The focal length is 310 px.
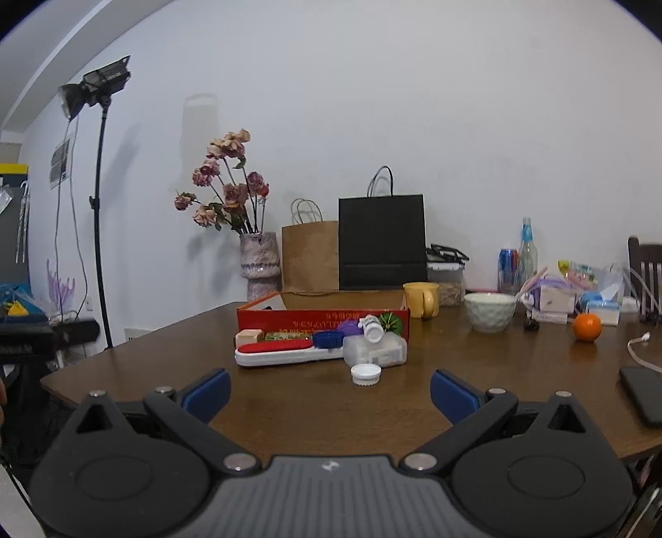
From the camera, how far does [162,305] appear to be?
127.1 cm

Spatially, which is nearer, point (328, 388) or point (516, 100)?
point (328, 388)

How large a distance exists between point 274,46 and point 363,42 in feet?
1.213

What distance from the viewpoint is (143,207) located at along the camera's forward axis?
1209mm

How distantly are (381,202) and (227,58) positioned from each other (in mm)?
980

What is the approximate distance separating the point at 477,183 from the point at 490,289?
1.130 feet

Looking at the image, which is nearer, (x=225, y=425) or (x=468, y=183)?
(x=225, y=425)

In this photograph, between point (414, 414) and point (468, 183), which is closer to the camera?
point (414, 414)

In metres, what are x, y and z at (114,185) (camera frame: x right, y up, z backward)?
(-1.156, 0.603, -1.247)

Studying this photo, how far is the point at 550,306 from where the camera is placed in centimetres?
60.4

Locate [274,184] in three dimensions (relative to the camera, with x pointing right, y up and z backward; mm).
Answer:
(-209, 406, -1033)

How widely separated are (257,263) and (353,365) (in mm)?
619

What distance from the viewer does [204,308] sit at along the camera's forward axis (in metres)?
1.208

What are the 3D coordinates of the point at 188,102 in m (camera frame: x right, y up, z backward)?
(-0.646, 0.879, -1.061)

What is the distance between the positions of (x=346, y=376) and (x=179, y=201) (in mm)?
881

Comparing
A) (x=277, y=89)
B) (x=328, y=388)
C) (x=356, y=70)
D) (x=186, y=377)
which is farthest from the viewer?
(x=277, y=89)

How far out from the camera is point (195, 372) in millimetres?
457

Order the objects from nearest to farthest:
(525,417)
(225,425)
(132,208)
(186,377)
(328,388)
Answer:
(525,417) → (225,425) → (328,388) → (186,377) → (132,208)

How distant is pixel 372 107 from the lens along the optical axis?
2.929 ft

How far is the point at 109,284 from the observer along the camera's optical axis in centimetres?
136.1

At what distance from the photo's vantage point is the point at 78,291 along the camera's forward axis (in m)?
1.475

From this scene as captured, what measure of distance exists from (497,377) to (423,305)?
359mm

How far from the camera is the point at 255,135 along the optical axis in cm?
101.5
